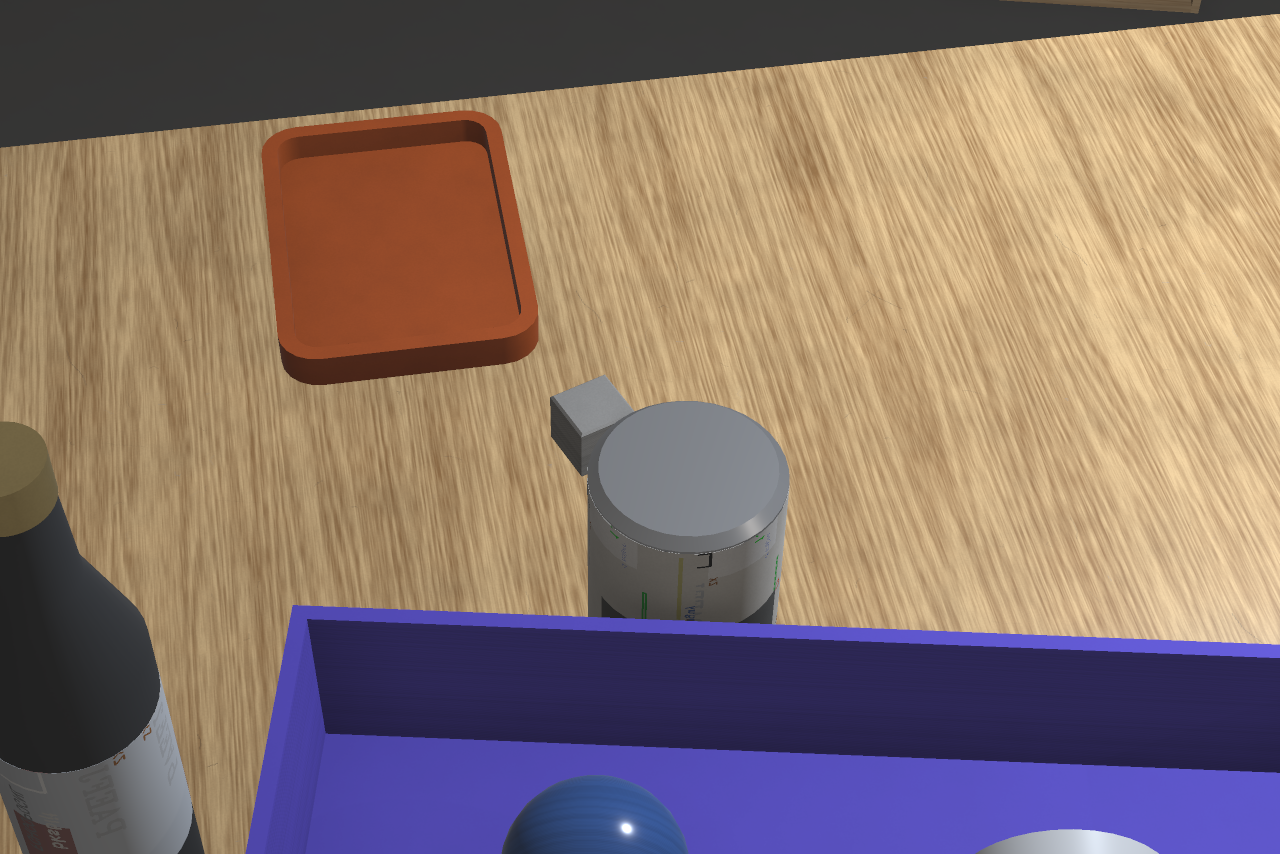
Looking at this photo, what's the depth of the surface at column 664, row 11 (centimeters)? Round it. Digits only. 247
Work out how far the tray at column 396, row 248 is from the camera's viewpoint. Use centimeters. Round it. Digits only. 102
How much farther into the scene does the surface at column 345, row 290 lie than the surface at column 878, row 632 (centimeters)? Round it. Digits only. 22
